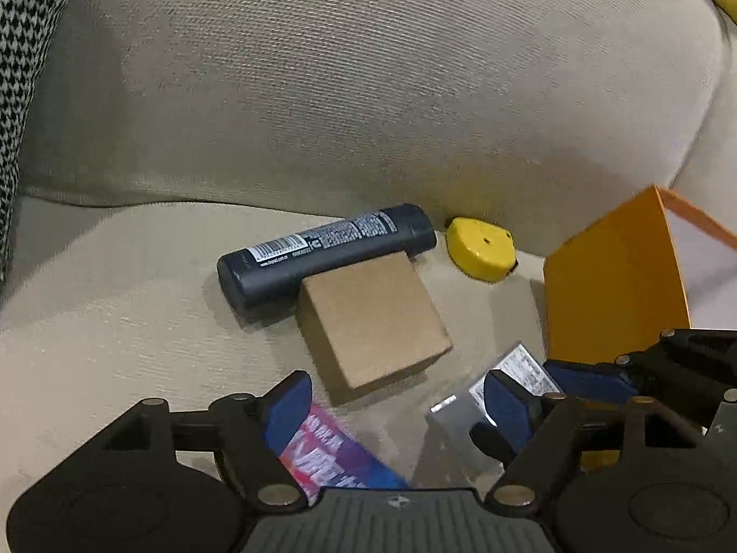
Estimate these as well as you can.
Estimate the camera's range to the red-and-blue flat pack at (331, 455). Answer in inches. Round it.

Its depth is about 7 in.

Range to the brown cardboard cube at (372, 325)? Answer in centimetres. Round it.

Approximately 18 cm.

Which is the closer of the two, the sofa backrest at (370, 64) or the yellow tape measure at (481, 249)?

Closer: the sofa backrest

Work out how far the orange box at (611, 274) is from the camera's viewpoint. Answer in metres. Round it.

The orange box at (611, 274) sits about 0.22 m away.

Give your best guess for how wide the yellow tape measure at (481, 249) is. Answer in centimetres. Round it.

Roughly 5 cm.

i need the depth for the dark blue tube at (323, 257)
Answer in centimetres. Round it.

Its depth is about 21 cm.

